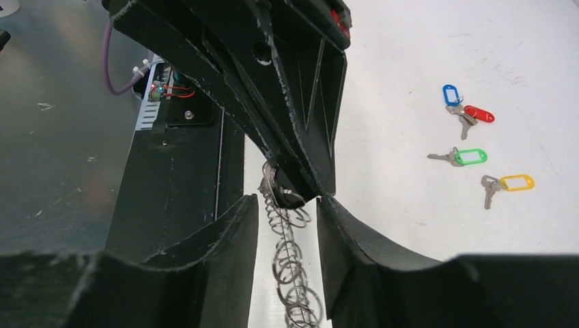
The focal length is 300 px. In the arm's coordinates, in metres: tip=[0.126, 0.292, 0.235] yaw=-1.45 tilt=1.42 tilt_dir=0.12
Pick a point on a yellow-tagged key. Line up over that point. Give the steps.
Yellow-tagged key: pixel (519, 182)
Spot straight below the gripper: (287, 201)
Gap right in the picture ≈ 0.328 m
Gap up in the picture ≈ 0.133 m
Picture right, in the arm's axes = (cos(yaw), sin(yaw)) = (cos(-1.45), sin(-1.45)) = (0.121, -0.993)
Picture up, in the arm's axes = (-sin(yaw), cos(yaw)) = (0.993, 0.121)
Move = gap right * picture right + gap up * picture up = 0.328 * (0.121, -0.993) + 0.133 * (0.993, 0.121) = (0.172, -0.310) m
New position = tip + move = (0.126, 0.292) + (0.172, -0.310) = (0.298, -0.018) m
Distance to move = sqrt(0.172^2 + (-0.310)^2) = 0.355 m
Already lined up (within 0.02 m)? 0.355 >= 0.02, so no
